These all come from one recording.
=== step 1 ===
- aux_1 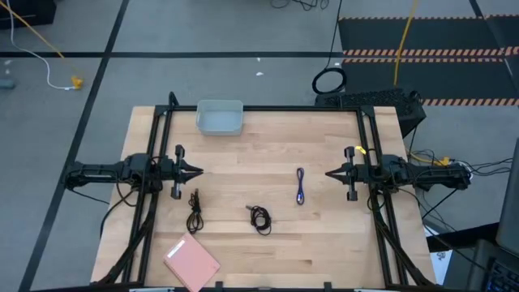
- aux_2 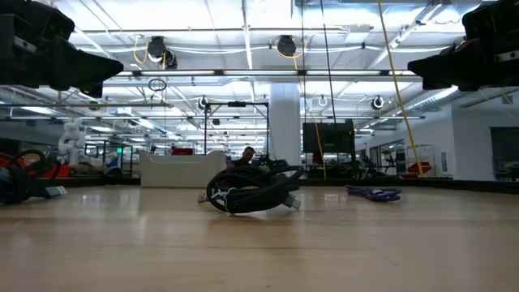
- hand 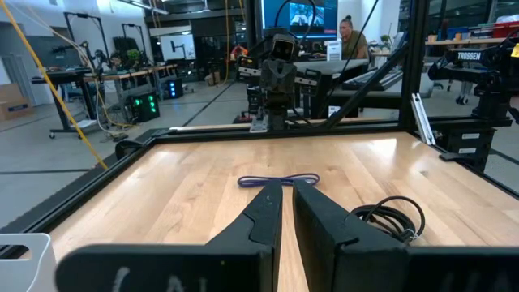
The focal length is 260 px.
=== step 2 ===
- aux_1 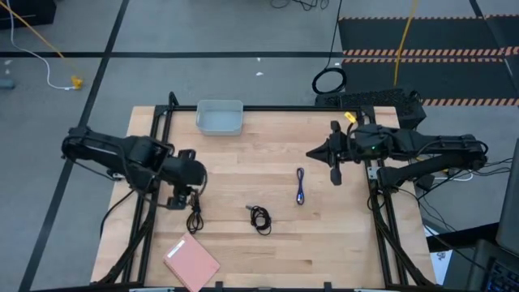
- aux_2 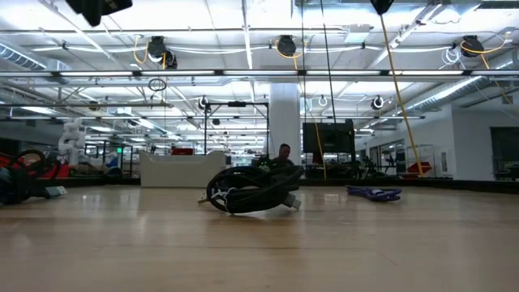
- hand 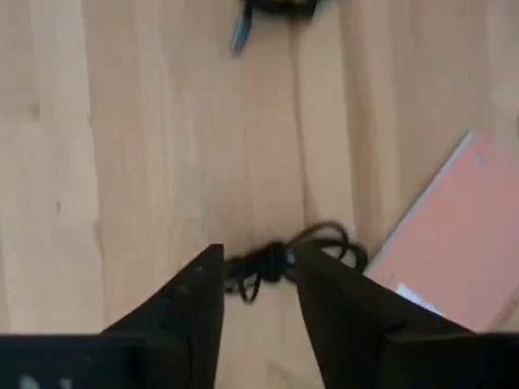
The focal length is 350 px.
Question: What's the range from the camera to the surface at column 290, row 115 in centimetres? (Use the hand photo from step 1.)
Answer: 79.2 cm

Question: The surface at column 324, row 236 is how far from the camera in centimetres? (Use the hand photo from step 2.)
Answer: 33.9 cm

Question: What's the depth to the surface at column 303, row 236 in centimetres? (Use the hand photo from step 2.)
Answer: 33.6 cm

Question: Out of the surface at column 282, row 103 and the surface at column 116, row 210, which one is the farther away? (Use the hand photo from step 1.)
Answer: the surface at column 282, row 103

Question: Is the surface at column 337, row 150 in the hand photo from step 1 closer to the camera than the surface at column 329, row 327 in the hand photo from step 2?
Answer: no

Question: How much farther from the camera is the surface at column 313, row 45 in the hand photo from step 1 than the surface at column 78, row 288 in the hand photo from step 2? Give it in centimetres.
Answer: 111.0 cm

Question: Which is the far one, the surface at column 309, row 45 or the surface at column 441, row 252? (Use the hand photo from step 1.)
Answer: the surface at column 309, row 45

